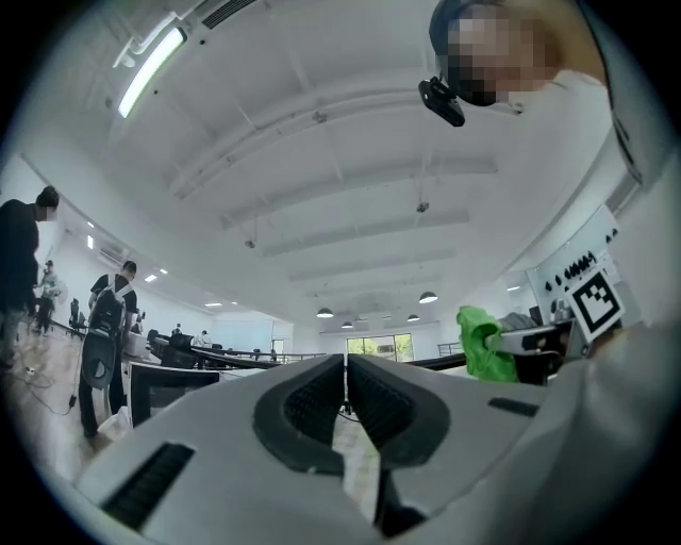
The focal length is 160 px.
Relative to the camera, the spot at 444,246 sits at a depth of 3.85 metres.
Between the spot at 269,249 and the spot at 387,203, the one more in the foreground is the spot at 387,203.
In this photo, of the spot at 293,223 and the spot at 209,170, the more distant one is the spot at 293,223.
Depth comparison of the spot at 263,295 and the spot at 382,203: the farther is the spot at 263,295.
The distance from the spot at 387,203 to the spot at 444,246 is 2.20 metres.
